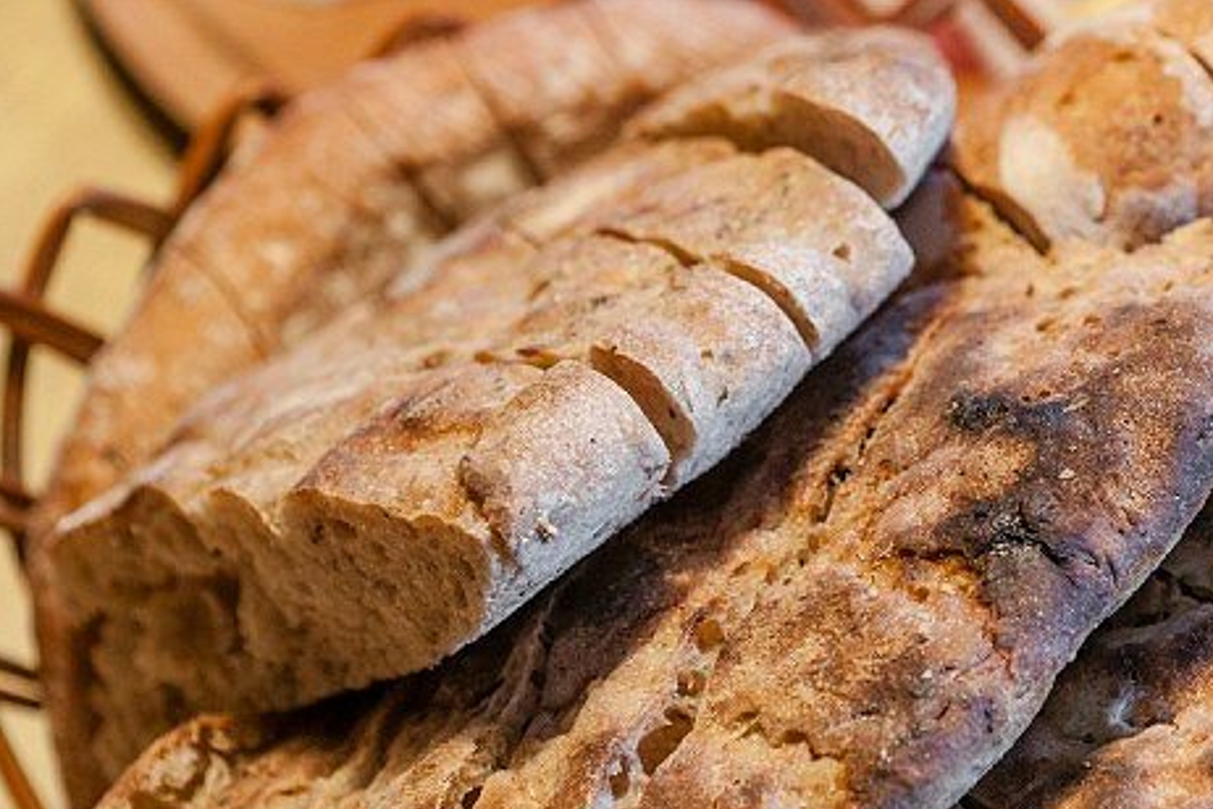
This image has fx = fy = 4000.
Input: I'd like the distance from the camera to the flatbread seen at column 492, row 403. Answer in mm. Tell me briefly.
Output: The depth is 512 millimeters.
